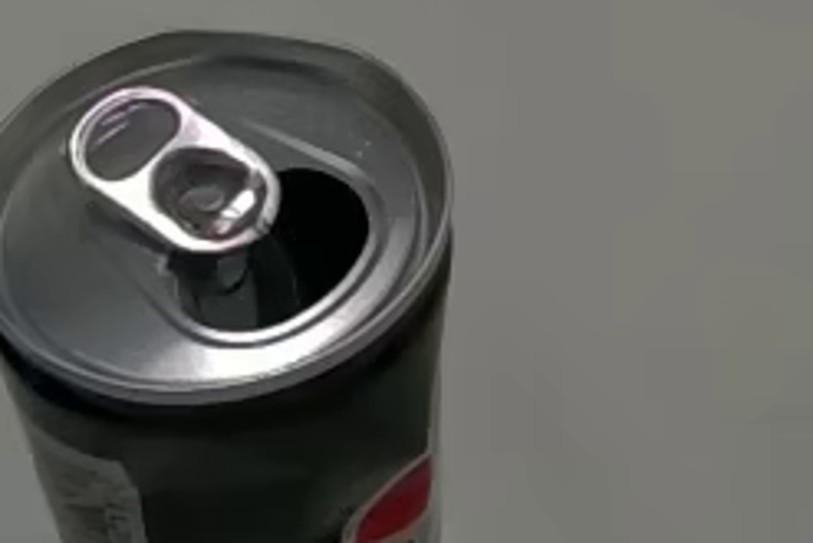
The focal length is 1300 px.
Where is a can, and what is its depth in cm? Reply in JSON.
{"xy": [218, 330], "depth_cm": 12.8}
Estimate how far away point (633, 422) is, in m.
0.230
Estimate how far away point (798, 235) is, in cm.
26.2
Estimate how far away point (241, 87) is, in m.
0.147
